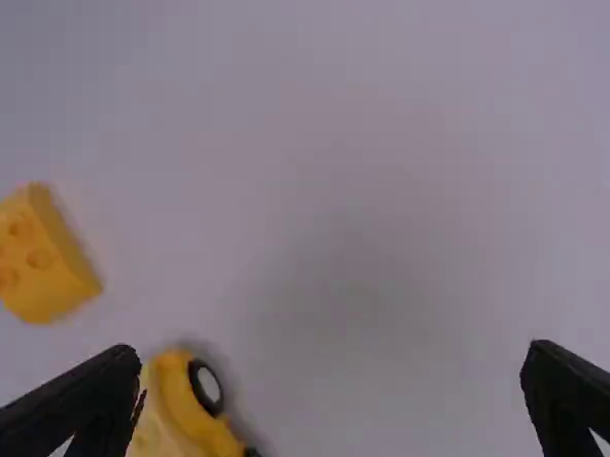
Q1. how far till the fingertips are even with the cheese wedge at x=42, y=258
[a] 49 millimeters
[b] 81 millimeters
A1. b

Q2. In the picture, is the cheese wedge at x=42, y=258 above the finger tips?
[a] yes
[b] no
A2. a

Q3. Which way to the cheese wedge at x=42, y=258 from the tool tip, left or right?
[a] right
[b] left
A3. b

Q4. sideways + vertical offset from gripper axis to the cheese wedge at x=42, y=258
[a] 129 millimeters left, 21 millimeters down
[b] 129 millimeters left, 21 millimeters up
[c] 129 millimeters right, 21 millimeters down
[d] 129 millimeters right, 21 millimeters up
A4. a

